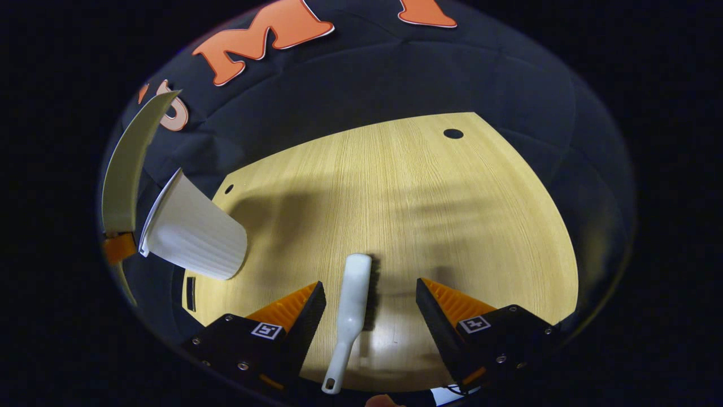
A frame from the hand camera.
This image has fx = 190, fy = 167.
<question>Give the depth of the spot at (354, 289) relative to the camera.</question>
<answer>20.0cm</answer>
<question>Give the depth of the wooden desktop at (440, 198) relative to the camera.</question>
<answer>27.0cm</answer>
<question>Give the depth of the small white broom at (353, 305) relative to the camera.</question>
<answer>18.8cm</answer>
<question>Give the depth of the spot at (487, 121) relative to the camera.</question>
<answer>38.3cm</answer>
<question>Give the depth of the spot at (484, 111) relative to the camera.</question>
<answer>35.0cm</answer>
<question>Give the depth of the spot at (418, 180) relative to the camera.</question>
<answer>30.3cm</answer>
